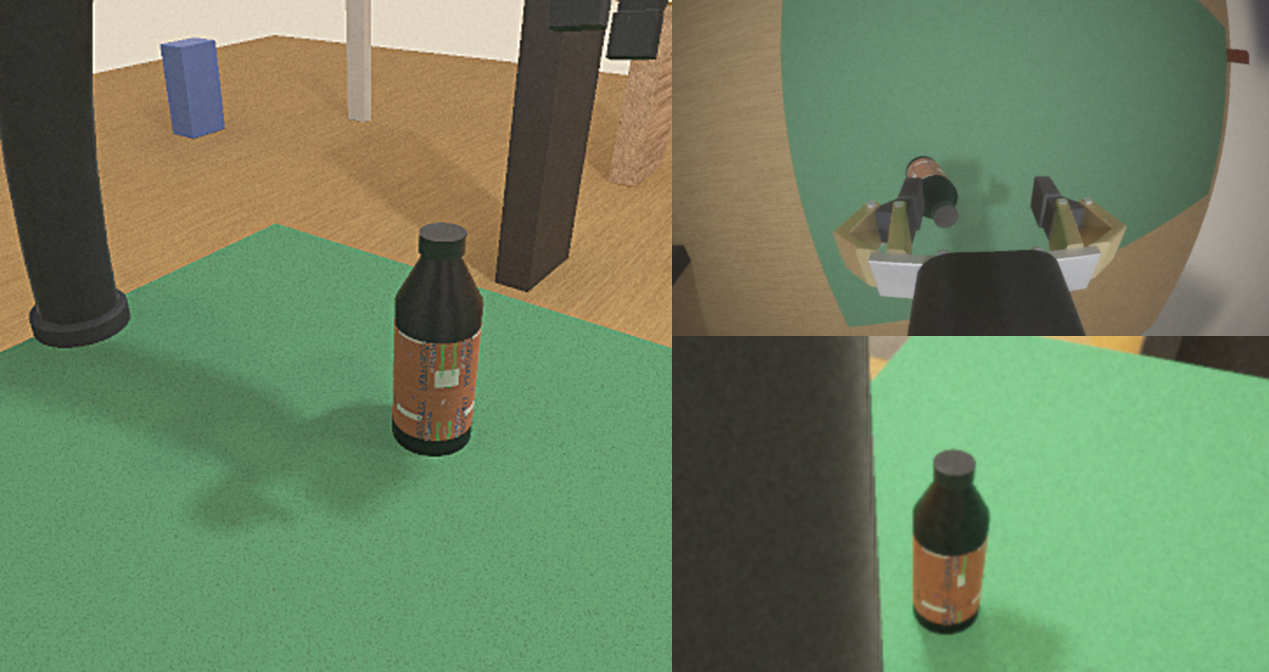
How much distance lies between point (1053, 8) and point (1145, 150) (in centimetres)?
49.7

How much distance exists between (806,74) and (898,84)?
0.490 ft

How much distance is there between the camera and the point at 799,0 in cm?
27.6

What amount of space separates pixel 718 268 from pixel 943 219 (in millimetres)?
1619

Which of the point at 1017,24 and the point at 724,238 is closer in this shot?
the point at 1017,24

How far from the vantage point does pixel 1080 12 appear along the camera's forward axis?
44.1cm

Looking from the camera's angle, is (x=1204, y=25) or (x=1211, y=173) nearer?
(x=1204, y=25)

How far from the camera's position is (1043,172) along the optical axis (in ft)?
1.72

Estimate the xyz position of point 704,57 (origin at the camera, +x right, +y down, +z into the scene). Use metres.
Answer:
(-1.183, -0.474, 0.619)

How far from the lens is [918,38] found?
14.28 inches

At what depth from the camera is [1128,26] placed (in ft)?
1.62

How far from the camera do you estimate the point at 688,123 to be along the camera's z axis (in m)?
0.67

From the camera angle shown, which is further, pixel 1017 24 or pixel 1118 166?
pixel 1118 166

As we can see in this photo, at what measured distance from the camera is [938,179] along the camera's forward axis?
326 millimetres

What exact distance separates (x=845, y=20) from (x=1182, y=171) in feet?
3.85

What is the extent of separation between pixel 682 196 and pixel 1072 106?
174.8 cm

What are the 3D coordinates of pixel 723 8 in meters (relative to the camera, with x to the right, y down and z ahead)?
(-1.080, -0.683, 0.587)

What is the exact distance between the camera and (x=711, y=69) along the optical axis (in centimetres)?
65.6

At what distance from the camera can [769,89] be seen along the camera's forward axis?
805mm

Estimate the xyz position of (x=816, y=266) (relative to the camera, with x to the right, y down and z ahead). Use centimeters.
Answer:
(-79.3, 52.1, 110.6)

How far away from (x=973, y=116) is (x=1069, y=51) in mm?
247

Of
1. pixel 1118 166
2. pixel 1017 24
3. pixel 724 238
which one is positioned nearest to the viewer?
pixel 1017 24

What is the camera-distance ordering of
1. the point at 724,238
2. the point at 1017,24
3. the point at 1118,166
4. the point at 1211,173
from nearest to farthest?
the point at 1017,24 → the point at 1118,166 → the point at 724,238 → the point at 1211,173
